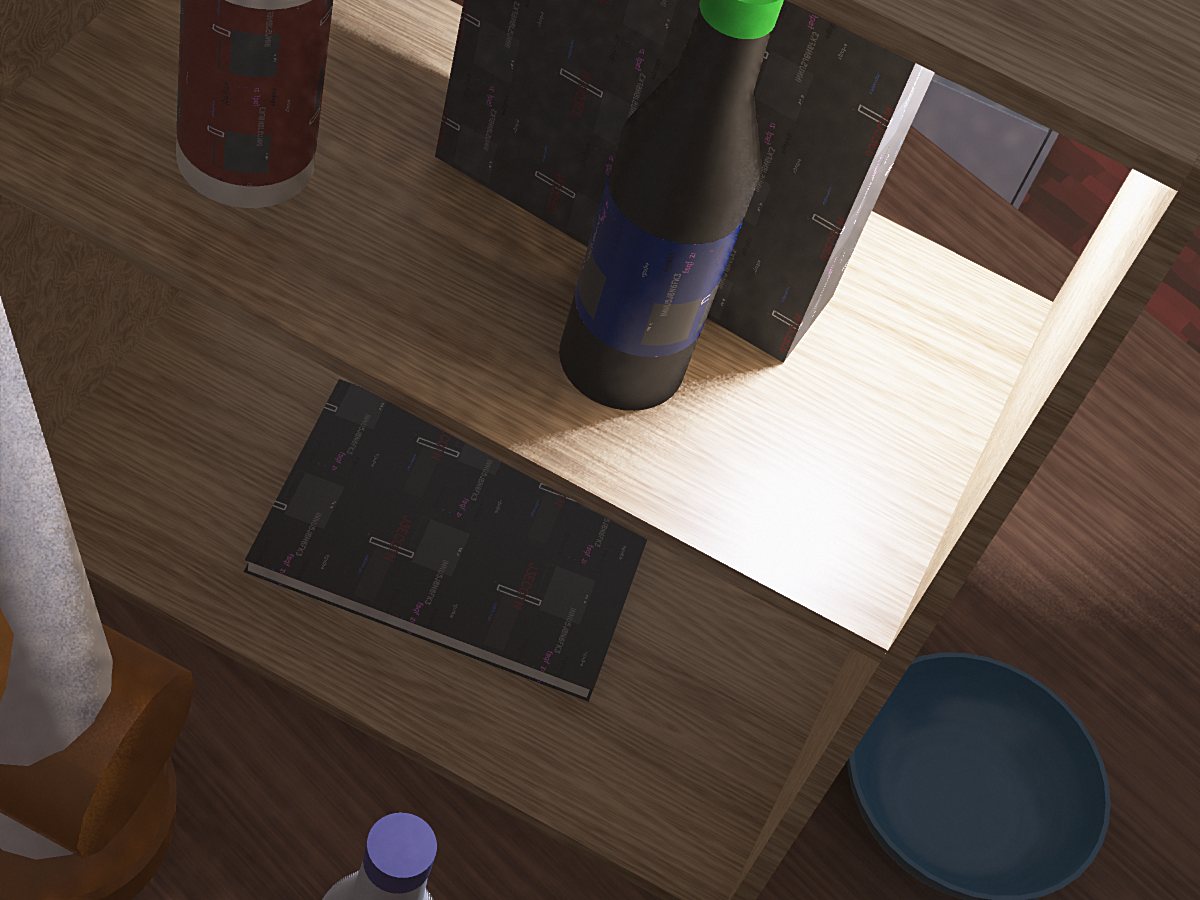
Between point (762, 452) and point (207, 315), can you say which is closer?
point (762, 452)

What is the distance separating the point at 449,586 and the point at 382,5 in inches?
13.56

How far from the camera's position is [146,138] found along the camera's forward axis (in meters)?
0.924

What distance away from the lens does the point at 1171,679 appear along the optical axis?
124.7 centimetres

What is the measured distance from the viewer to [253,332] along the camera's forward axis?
49.21 inches

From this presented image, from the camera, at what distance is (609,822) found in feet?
3.594

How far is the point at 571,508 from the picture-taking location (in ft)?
3.939

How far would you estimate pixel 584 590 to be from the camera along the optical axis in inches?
45.95

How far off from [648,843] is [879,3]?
605 millimetres

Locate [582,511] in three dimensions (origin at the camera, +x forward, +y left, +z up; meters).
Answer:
(1.201, 0.011, -0.038)

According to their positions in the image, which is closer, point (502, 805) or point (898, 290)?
point (898, 290)

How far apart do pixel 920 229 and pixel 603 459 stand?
0.650 metres

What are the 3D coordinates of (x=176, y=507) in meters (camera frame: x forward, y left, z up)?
(1.161, 0.255, -0.035)

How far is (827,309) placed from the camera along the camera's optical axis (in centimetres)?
94.7

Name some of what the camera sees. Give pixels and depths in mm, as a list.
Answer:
- bowl (981, 781): 1169 mm

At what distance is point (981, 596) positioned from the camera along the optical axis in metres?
1.256

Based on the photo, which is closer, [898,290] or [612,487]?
[612,487]

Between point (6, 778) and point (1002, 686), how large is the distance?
1.950 ft
